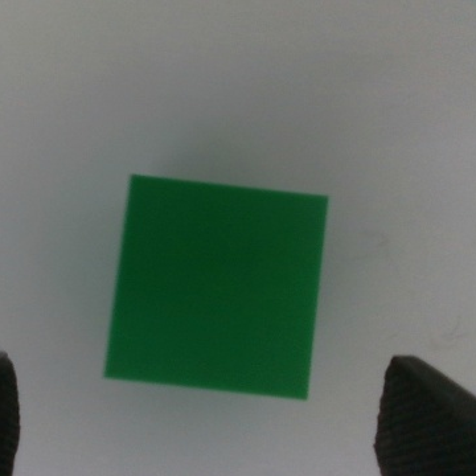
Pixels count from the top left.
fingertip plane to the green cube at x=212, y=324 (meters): 0.028
